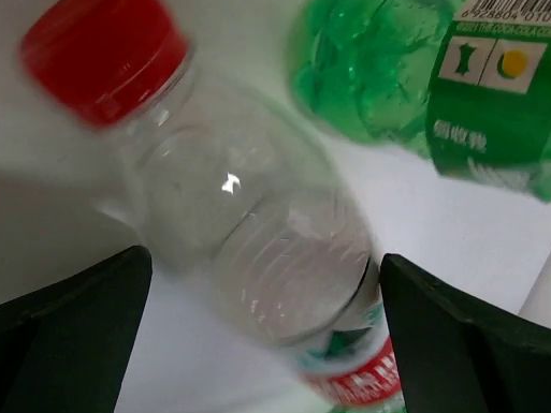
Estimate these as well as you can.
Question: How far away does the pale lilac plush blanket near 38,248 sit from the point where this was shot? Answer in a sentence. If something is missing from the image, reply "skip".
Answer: skip

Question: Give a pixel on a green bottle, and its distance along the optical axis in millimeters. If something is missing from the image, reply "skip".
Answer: 452,78, 108 millimetres

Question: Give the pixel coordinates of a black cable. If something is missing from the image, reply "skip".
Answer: skip

